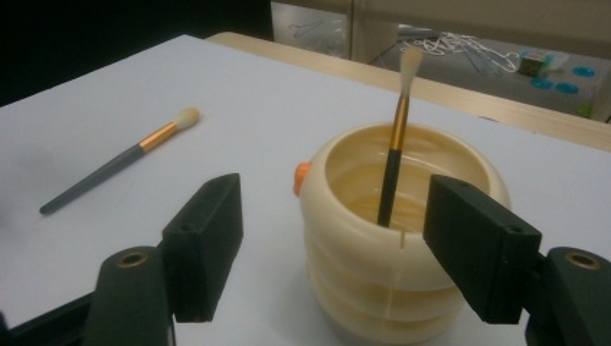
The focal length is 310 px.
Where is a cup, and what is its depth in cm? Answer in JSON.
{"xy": [389, 296], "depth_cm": 14.7}
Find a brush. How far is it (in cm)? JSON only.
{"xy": [188, 117], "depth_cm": 36.4}
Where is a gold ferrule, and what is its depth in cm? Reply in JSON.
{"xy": [149, 143], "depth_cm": 33.6}
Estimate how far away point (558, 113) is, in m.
0.40
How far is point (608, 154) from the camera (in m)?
0.31
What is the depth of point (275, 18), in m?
2.72
